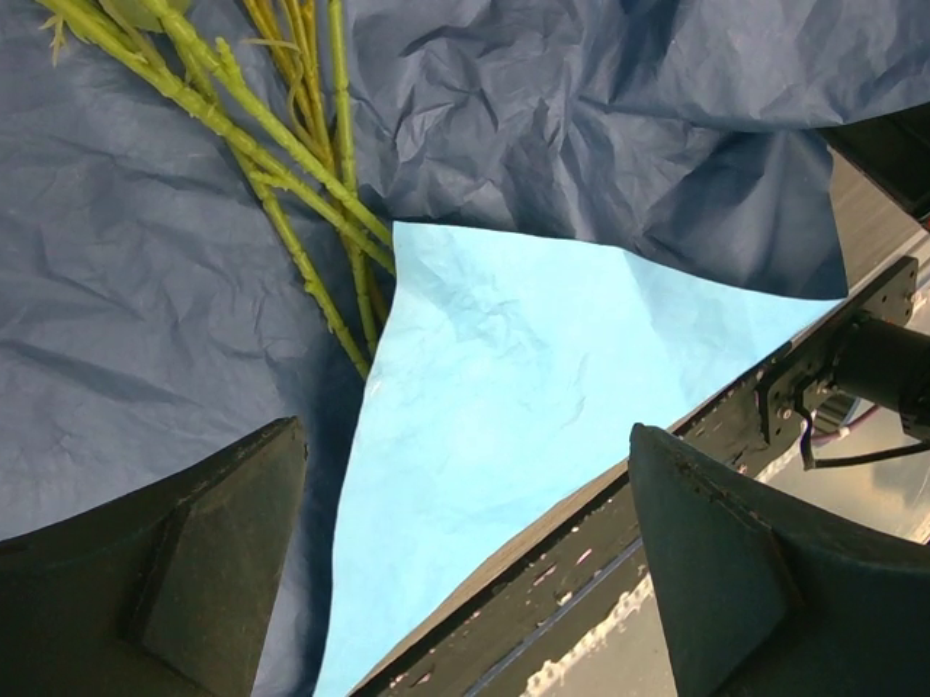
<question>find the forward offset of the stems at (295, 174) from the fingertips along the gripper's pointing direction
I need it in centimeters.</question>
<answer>10.5</answer>
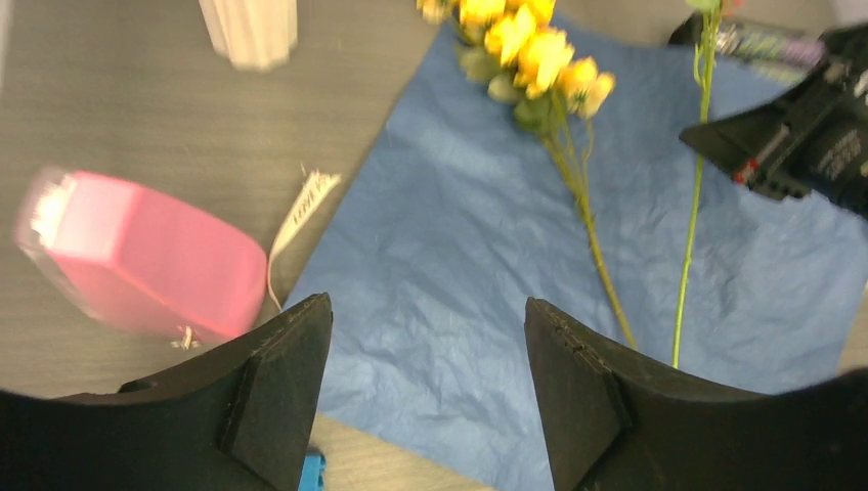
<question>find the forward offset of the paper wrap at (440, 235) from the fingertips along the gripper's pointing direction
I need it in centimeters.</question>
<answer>20.4</answer>
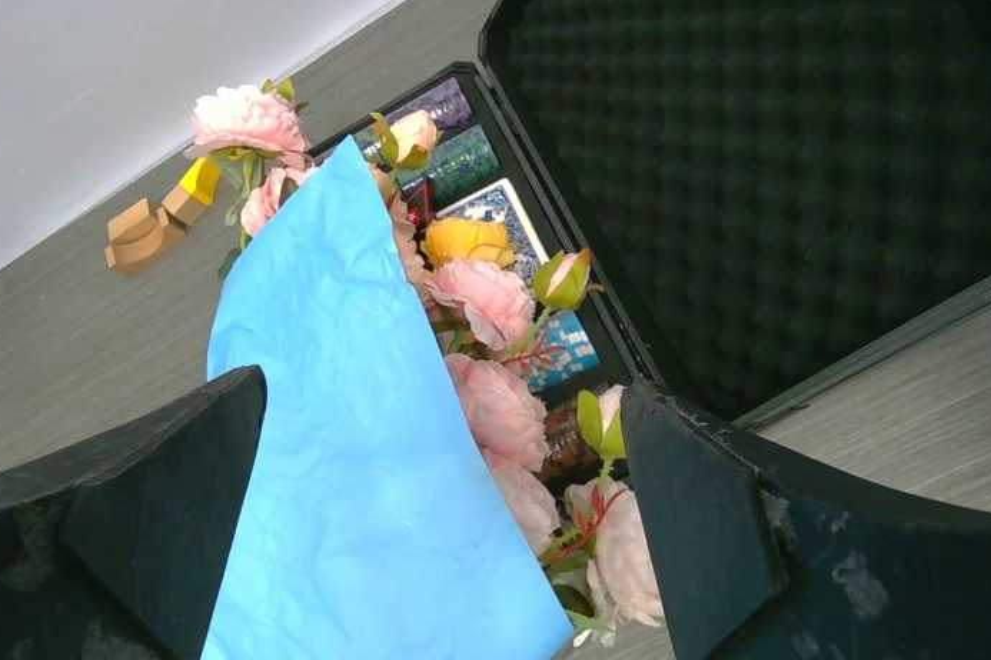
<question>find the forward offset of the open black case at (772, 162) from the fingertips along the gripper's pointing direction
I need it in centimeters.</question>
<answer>16.9</answer>
